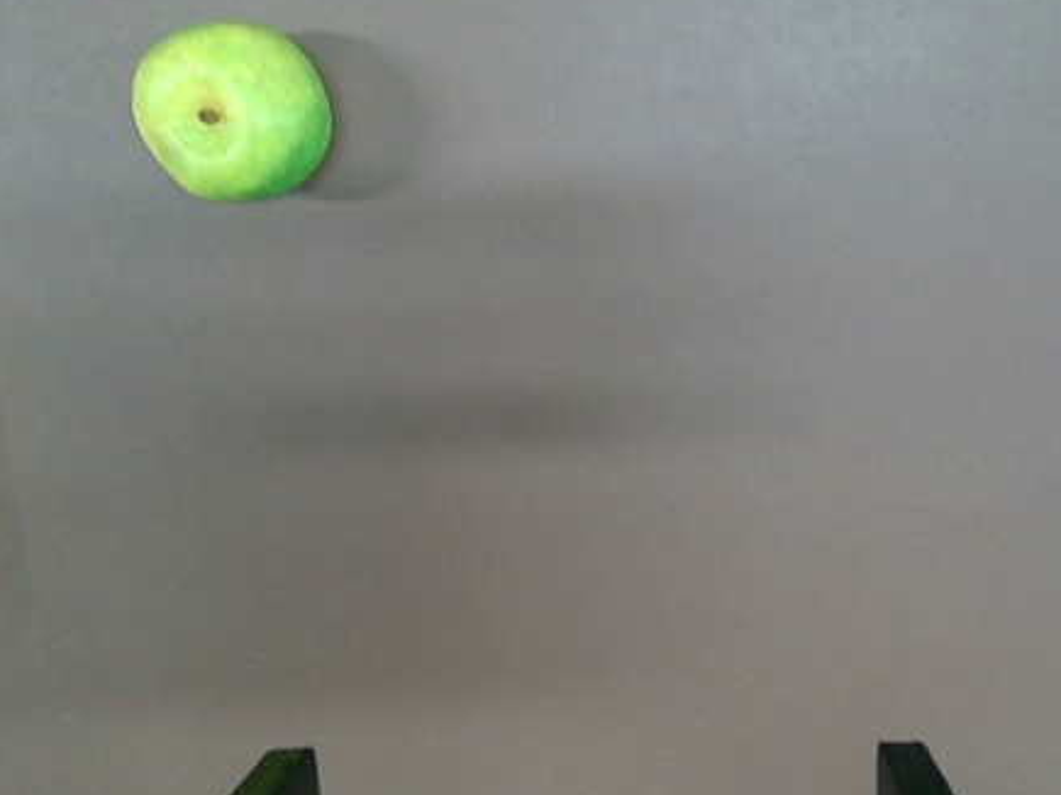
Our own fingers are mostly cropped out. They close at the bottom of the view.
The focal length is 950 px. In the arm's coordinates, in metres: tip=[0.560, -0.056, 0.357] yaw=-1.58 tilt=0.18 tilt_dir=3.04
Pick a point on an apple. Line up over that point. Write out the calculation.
Apple: at (230, 103)
Spot straight below the gripper: (644, 333)
Offset right in the picture ≈ -0.177 m
Offset up in the picture ≈ 0.119 m
Picture right, in the arm's axes = (cos(yaw), sin(yaw)) = (cos(-1.58), sin(-1.58)) = (-0.009, -1.000)
Picture up, in the arm's axes = (-sin(yaw), cos(yaw)) = (1.000, -0.009)
Move = offset right × picture right + offset up × picture up = -0.177 × (-0.009, -1.000) + 0.119 × (1.000, -0.009) = (0.121, 0.176) m
Goal = tip + move = (0.560, -0.056) + (0.121, 0.176) = (0.681, 0.120) m
Length of the move = √(0.121² + 0.176²) = 0.214 m
Already lined up (within 0.02 m)? 0.214 ≥ 0.02, so no
